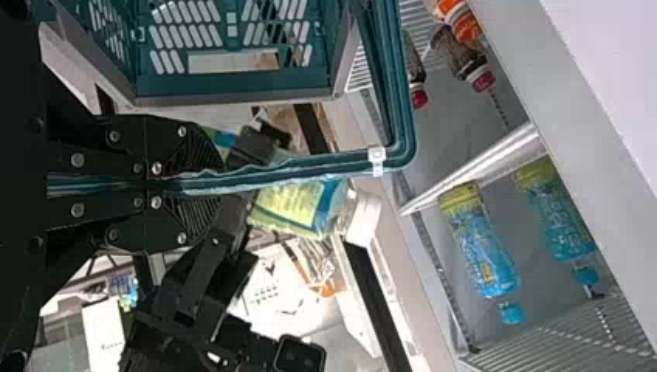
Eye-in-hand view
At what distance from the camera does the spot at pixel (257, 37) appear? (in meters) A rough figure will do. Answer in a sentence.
In camera coordinates, the spot at pixel (257, 37) has a depth of 0.35 m.
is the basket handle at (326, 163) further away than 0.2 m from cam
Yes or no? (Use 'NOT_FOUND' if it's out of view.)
No
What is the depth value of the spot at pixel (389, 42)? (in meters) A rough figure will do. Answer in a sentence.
The photo places the spot at pixel (389, 42) at a depth of 0.17 m.
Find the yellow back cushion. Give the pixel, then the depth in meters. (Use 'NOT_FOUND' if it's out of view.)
NOT_FOUND
